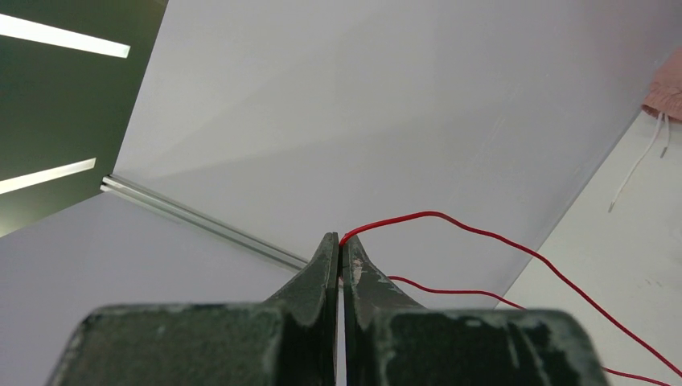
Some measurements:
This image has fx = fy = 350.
the surface at 442,40 camera distance:
68cm
the surface at 295,59 depth:
69cm
depth reading for the surface at 391,125:
73cm
